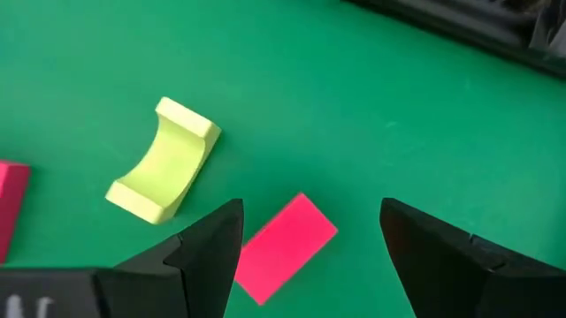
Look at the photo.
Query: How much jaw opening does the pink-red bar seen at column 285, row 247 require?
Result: 3.0 cm
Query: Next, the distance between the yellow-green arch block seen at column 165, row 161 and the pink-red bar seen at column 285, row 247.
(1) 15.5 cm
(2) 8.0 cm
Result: (2)
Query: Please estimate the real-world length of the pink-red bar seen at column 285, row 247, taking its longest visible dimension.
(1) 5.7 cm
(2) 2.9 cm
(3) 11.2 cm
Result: (1)
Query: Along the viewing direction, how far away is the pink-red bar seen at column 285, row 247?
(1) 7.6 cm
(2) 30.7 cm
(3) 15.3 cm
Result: (3)
